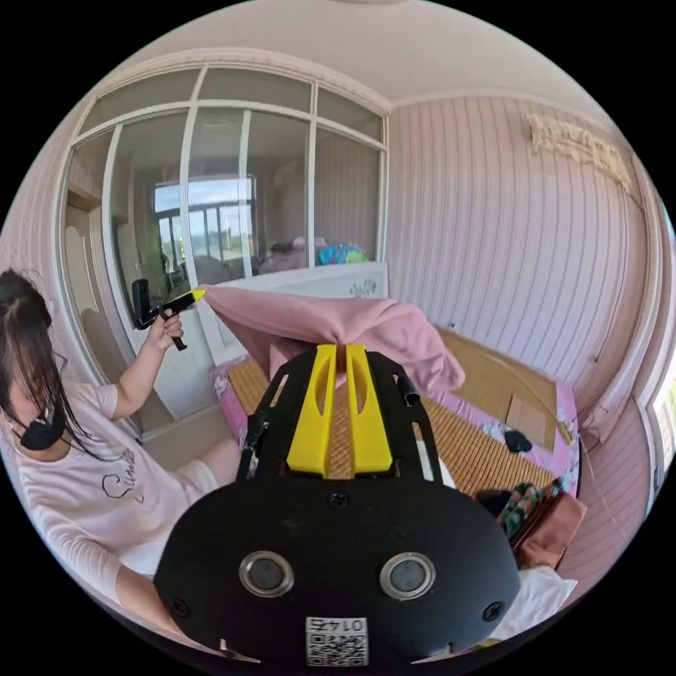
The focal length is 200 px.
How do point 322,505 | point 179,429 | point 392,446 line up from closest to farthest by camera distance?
1. point 322,505
2. point 392,446
3. point 179,429

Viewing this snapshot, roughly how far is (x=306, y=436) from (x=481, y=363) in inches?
66.37

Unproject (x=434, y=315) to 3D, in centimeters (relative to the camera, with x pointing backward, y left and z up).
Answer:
(-194.9, -104.1, 30.7)

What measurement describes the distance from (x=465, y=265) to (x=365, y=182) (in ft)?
4.67

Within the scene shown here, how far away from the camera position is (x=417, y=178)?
1.48 meters

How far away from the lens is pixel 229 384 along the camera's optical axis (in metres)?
1.10

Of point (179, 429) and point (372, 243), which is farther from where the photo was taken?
point (372, 243)

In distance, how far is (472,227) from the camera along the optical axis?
1327 millimetres

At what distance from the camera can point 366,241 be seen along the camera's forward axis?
213.0cm

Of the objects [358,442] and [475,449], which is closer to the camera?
[358,442]

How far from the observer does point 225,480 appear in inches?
23.23

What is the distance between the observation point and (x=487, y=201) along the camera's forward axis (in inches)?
43.99

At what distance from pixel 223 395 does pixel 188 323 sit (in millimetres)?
607

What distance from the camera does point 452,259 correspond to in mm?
1595

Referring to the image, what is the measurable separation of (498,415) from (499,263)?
1.26 metres

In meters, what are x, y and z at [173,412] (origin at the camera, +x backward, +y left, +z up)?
(-1.221, 1.343, -0.559)

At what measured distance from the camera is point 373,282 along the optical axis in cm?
207.2

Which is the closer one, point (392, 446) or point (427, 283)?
point (392, 446)

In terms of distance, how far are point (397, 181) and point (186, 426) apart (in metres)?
3.07

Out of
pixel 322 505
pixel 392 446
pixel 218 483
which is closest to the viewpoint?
pixel 322 505

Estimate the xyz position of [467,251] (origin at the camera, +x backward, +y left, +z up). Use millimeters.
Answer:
(-1451, -1191, 854)

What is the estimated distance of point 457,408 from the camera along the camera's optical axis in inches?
37.51

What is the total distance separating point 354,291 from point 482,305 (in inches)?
49.50
